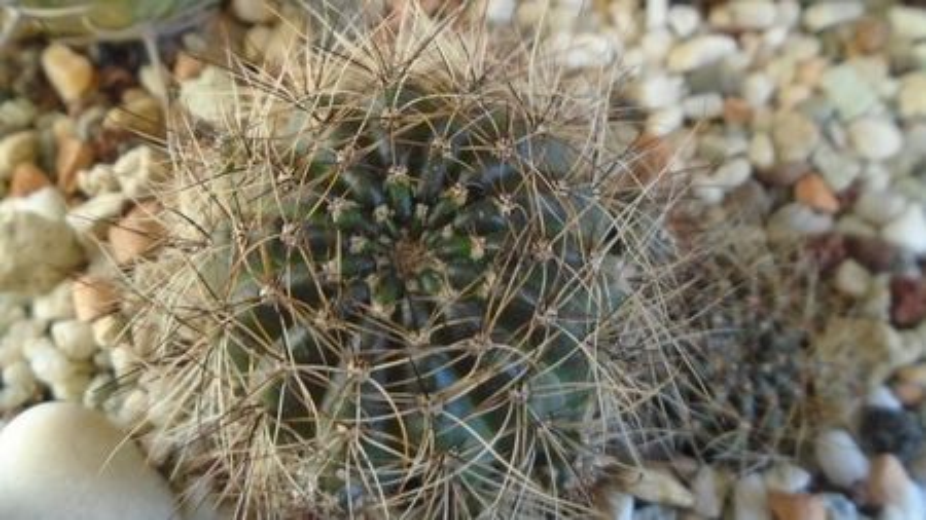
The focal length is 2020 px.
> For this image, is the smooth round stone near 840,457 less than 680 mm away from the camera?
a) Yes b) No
a) Yes
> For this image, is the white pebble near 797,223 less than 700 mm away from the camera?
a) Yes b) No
a) Yes
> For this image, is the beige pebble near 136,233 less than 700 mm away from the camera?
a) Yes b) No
a) Yes
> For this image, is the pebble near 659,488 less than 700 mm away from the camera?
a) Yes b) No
a) Yes
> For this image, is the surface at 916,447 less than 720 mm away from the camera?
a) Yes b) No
a) Yes
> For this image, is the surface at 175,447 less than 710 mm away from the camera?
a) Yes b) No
a) Yes
